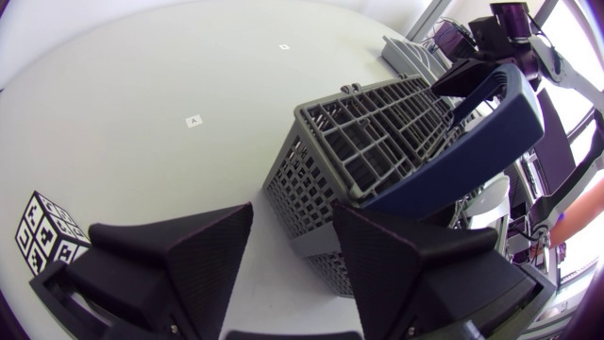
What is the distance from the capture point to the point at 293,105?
292 mm

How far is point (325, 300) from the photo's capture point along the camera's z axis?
17.4 cm

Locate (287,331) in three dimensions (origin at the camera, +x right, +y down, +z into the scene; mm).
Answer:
(-5, 165, 148)

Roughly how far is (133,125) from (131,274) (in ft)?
0.765

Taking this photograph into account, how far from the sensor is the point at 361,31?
568mm

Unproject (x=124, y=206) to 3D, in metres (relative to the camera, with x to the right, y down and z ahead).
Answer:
(-0.165, 0.051, 0.156)

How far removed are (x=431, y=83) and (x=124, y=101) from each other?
0.656 meters

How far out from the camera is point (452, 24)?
35.68 inches

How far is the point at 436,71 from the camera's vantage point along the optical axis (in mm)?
583

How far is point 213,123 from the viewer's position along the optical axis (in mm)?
236

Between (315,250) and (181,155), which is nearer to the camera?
(315,250)

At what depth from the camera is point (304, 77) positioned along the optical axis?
0.333 m

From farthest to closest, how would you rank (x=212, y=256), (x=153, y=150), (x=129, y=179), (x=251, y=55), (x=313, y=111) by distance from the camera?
(x=251, y=55), (x=153, y=150), (x=129, y=179), (x=313, y=111), (x=212, y=256)

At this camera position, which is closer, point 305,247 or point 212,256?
point 212,256

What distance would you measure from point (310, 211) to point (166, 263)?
110 millimetres

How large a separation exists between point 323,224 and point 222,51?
0.307 metres

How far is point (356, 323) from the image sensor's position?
0.167 metres

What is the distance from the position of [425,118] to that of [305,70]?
9.24 inches

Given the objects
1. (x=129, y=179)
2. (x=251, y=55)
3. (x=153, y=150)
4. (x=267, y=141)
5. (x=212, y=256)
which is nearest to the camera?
(x=212, y=256)

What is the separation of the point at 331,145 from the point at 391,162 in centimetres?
3.8

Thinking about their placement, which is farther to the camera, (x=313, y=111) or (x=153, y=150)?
(x=153, y=150)

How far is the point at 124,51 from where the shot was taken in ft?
0.806

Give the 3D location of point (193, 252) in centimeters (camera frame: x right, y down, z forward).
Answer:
(-2.7, 2.7, 4.9)
